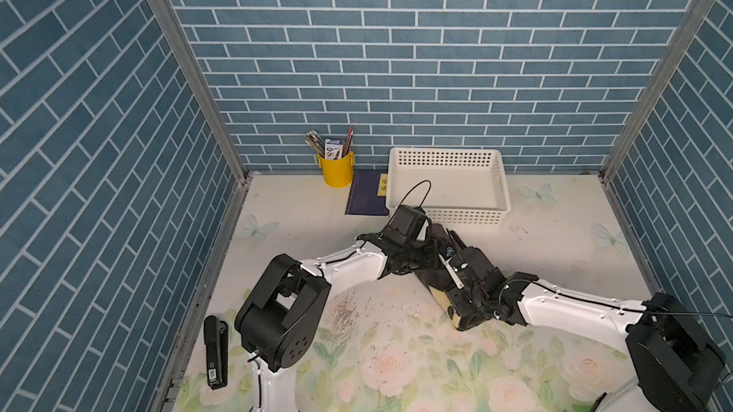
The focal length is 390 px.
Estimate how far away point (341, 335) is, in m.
0.894
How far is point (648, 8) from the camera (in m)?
0.882
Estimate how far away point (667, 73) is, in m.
0.976
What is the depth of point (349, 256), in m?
0.613
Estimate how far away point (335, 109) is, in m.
1.085
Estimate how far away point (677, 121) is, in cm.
96.0
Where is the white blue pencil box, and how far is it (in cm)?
(334, 148), 107.0 cm
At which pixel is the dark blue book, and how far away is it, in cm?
(365, 182), 119.7 cm
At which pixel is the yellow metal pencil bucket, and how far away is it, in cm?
(337, 173), 116.5 cm
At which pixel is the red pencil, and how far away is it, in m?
(350, 132), 1.128 m
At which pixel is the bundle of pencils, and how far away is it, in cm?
(312, 138), 107.4 cm
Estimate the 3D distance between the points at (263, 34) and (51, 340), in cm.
72.8
